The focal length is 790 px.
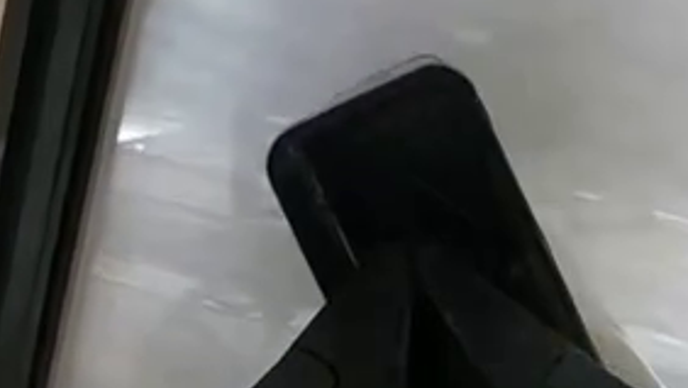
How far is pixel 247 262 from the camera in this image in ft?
0.66

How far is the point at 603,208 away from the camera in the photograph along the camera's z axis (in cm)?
18.7

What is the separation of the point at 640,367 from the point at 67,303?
0.475ft

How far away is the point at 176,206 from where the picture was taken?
0.20 metres

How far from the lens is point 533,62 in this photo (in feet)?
0.60

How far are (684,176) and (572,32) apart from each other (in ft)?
0.14

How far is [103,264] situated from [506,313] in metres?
0.14

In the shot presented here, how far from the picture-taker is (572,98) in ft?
0.60

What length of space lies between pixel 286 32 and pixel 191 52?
0.079 feet

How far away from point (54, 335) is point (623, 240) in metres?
0.14

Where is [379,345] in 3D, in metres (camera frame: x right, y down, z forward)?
(0.003, 0.014, 0.075)

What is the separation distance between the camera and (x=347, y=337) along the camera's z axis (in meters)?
0.08

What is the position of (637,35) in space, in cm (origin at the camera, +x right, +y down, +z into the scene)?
(6.7, -3.6, 17.9)

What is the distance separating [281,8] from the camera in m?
0.19

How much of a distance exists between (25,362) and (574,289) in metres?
0.14

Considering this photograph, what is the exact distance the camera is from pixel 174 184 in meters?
0.20

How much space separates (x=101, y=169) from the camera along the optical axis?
0.656ft

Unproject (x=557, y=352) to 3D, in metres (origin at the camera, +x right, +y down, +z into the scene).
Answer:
(0.020, 0.015, 0.074)
